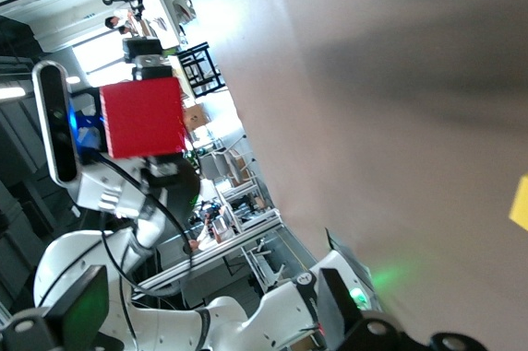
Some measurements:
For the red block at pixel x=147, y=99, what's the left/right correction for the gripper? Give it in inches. 2.6 in left
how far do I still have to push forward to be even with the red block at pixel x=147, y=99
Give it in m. 0.148 m
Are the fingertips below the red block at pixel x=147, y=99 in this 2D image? yes
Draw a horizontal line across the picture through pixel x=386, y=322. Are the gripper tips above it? yes
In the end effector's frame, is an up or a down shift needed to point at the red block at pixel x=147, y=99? up
